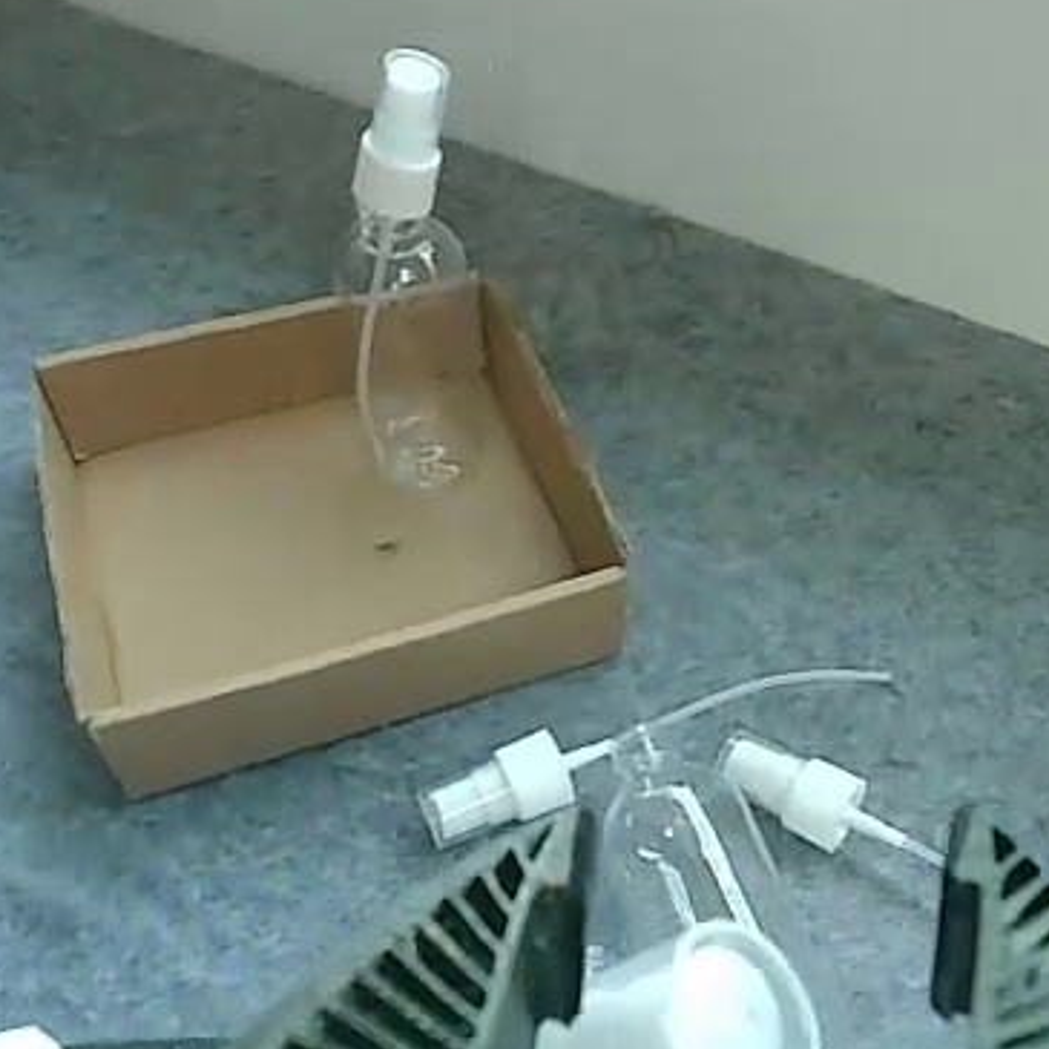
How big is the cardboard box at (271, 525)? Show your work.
Real span ≈ 16.0 cm
Endpoints: (57, 588), (572, 437)
Span in the image = √((572 − 57)² + (588 − 437)²) = 537 px
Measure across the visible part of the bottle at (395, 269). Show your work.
Real span ≈ 3.9 cm
Endpoints: (337, 271), (466, 267)
Span in the image = √((466 − 337)² + (271 − 267)²) = 129 px
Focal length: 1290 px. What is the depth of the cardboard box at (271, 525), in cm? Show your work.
Distance = focal length × real span / span in the image = 1290 × 16.0 / 537 = 38.4 cm
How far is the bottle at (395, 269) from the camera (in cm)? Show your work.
Distance = focal length × real span / span in the image = 1290 × 3.9 / 129 = 39.0 cm
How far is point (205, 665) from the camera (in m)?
0.40
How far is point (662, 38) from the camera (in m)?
0.51
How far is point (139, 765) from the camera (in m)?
0.36
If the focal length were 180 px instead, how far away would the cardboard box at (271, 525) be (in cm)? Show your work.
Distance = focal length × real span / span in the image = 180 × 16.0 / 537 = 5.4 cm
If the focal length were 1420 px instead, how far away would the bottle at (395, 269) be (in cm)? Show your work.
Distance = focal length × real span / span in the image = 1420 × 3.9 / 129 = 42.9 cm
